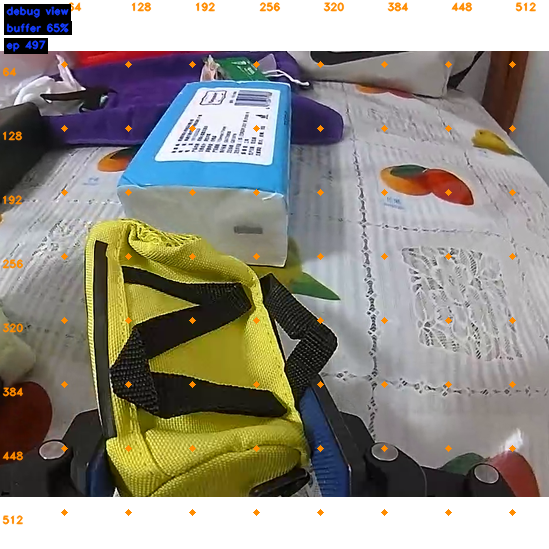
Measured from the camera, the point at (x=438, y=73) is 16.4in away.
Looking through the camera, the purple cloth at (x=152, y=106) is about 11.4in away.
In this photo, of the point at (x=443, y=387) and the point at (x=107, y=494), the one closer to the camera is the point at (x=107, y=494).
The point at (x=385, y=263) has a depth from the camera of 8.4in.
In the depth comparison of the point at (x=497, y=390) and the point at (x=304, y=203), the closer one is the point at (x=497, y=390).
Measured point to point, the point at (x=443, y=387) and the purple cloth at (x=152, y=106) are 12.2in apart.
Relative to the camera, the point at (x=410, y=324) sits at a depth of 7.2in.
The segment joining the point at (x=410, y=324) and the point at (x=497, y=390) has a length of 2.4in.
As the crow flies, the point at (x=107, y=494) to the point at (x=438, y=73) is 21.9in.
